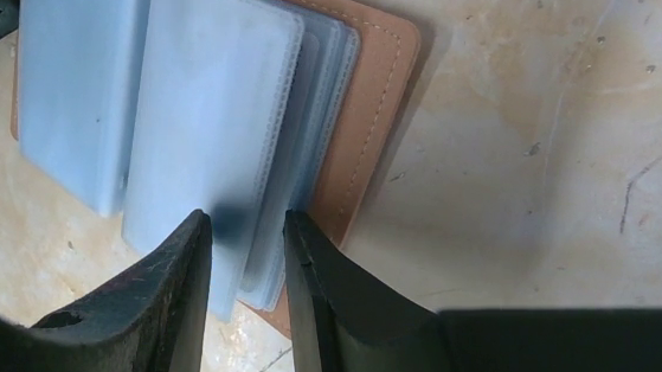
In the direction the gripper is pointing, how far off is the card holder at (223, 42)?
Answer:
3.0 cm
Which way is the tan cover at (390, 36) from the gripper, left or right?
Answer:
Right
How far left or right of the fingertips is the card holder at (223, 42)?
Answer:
Left by 0.7 cm
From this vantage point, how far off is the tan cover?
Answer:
12.8 cm
